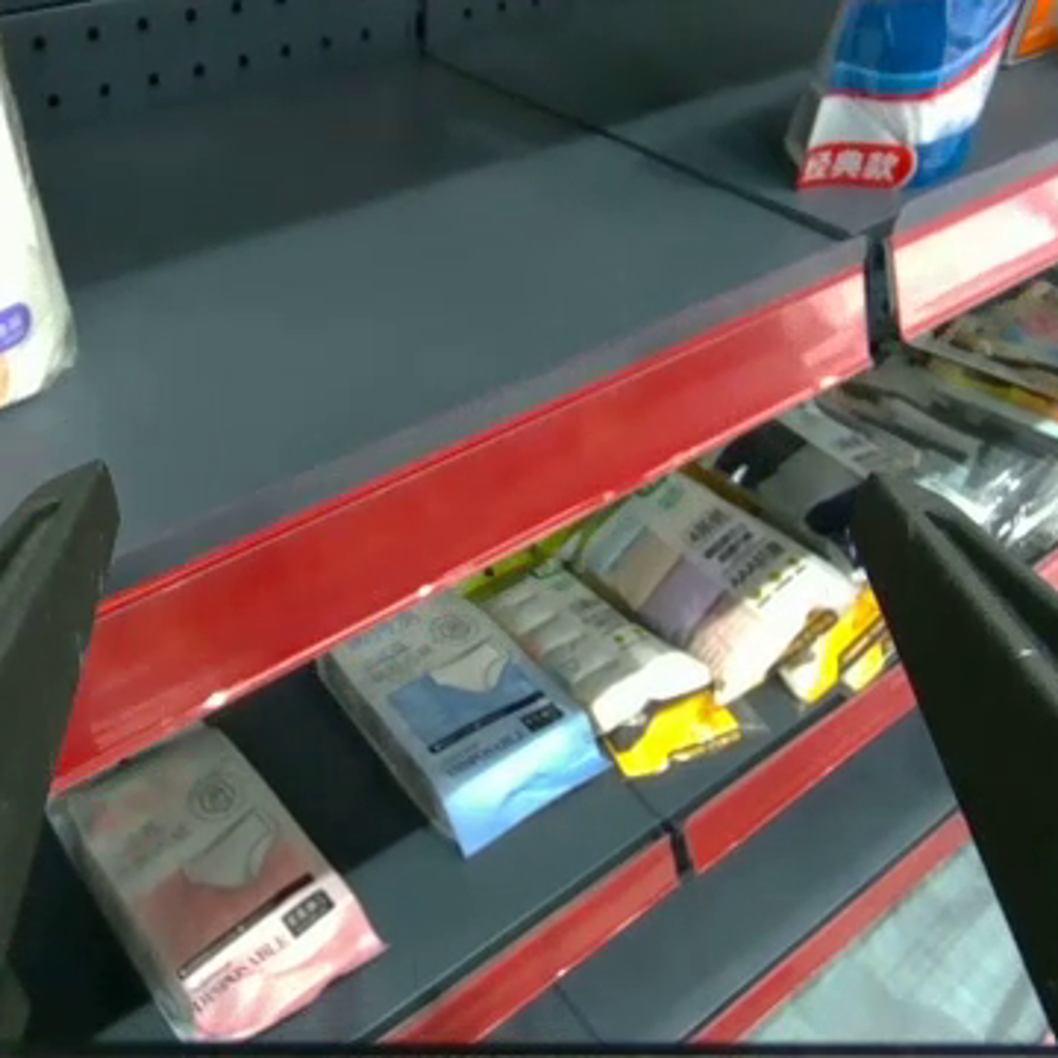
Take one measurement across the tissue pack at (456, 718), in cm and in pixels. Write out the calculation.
Actual size: about 12.4 cm
Endpoints: (392, 767), (530, 663)
Size in the image = sqrt((530 - 392)^2 + (767 - 663)^2) = 173 px
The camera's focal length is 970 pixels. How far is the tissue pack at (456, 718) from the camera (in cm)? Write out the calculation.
Distance = focal length * actual size / size in the image = 970 * 12.4 / 173 = 69.5 cm
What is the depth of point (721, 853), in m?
0.680
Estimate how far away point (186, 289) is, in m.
0.352
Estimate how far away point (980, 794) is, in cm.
10.1
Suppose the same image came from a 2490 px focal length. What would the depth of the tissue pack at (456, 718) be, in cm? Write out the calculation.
Distance = focal length * actual size / size in the image = 2490 * 12.4 / 173 = 178.5 cm
